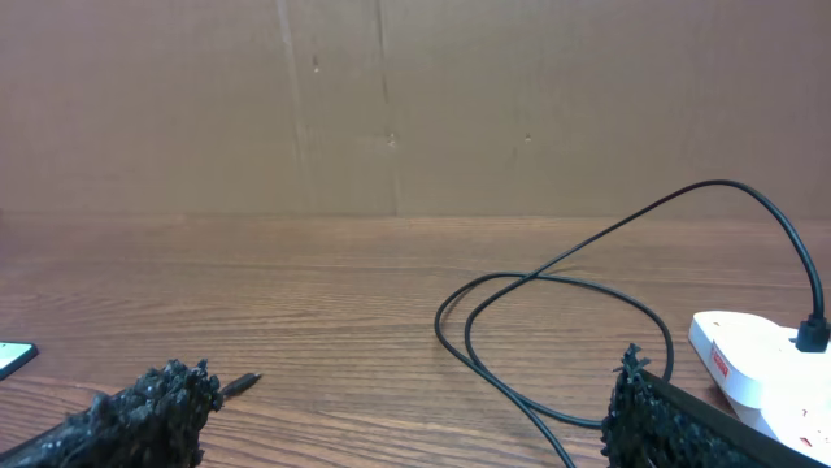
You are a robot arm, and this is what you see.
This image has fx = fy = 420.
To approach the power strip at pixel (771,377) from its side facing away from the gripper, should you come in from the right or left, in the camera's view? right
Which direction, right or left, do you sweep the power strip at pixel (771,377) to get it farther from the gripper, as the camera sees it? right
